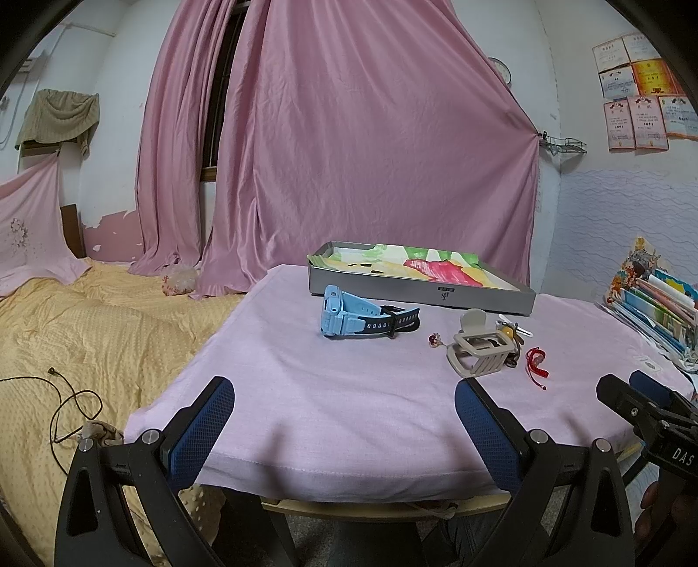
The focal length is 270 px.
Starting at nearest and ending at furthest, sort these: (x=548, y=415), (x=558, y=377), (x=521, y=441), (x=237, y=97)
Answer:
(x=521, y=441) → (x=548, y=415) → (x=558, y=377) → (x=237, y=97)

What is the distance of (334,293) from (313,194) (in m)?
0.92

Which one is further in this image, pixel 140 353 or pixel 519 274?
pixel 519 274

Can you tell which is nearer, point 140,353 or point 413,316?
point 413,316

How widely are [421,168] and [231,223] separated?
0.86 metres

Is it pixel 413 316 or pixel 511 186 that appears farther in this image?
pixel 511 186

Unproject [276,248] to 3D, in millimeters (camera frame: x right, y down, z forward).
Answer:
(-270, -217, 1013)

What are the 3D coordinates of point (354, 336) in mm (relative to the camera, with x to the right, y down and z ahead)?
(9, 32, 263)

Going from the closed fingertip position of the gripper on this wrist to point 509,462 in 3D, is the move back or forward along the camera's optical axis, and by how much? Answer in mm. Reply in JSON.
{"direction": "back", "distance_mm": 71}

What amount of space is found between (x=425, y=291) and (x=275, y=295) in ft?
0.64

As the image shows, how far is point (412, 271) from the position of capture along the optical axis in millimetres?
507

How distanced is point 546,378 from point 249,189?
1.15 m

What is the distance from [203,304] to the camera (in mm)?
875

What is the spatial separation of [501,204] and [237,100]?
131.7 centimetres

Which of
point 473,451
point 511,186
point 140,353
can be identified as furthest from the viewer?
point 511,186

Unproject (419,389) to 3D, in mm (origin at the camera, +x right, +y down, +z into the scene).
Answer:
(57, 66, 194)

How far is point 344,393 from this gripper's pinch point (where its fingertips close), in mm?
61

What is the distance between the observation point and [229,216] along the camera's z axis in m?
1.04

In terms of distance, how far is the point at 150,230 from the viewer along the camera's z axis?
4.398 feet

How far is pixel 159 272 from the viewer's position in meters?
1.23

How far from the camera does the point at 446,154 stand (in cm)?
101.2

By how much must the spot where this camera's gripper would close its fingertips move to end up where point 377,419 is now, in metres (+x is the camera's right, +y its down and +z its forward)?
(0.021, 0.041, 0.033)

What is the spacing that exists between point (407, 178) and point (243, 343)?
1.08 meters

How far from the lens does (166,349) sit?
0.60 m

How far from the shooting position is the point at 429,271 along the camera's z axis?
1.691ft

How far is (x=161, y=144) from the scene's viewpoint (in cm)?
110.1

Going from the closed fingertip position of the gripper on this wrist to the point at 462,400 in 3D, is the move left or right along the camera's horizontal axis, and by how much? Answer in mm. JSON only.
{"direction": "right", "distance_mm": 50}
